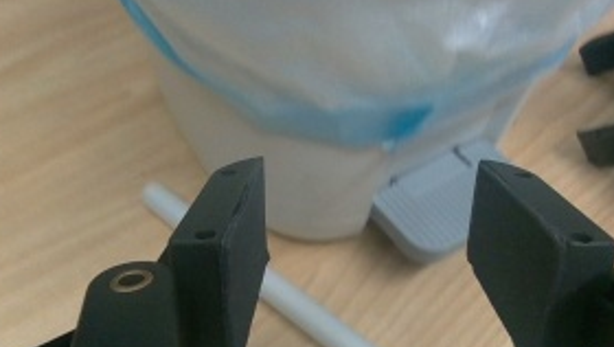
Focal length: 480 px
### What's the range from the camera to the surface at x=450, y=222 in inches? Answer in JSON.
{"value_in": 7.6}

### What's the range from the camera to the surface at x=538, y=53 in inches? Answer in JSON.
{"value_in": 5.1}

### What's the range from the camera to the surface at x=334, y=38 in inches? Answer in JSON.
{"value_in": 4.6}

